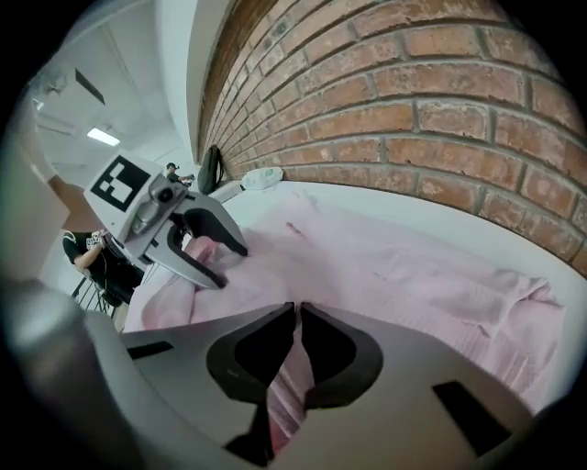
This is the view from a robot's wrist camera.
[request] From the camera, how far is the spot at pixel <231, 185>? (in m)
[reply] 0.985 meters.
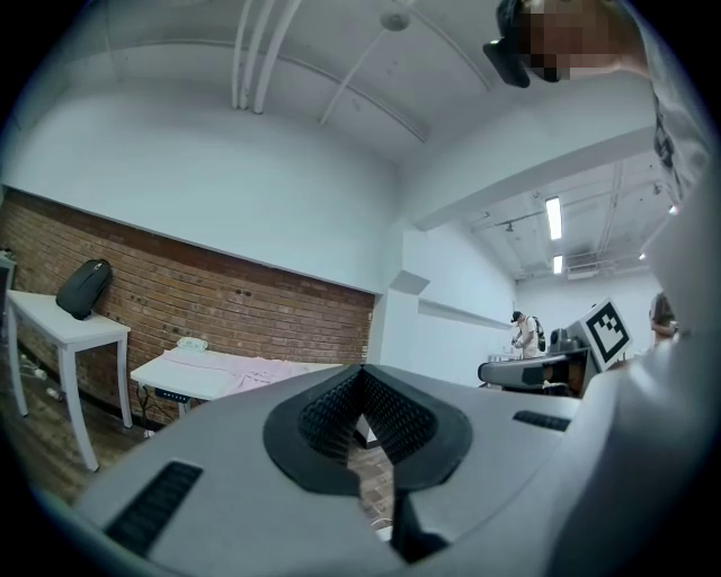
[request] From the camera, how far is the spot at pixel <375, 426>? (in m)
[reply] 0.083 meters.
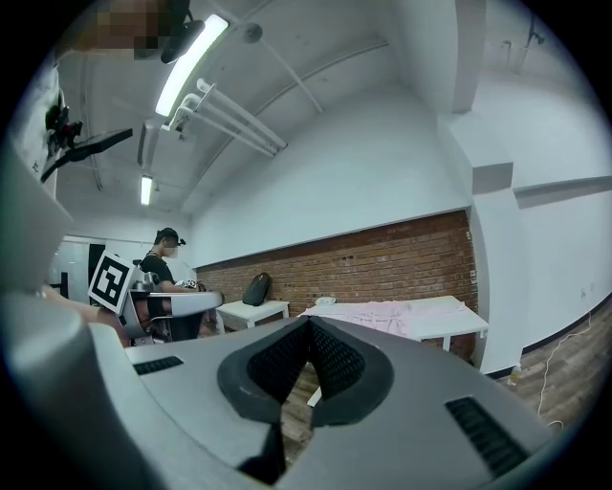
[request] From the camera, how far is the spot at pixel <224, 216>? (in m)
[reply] 2.288 meters.
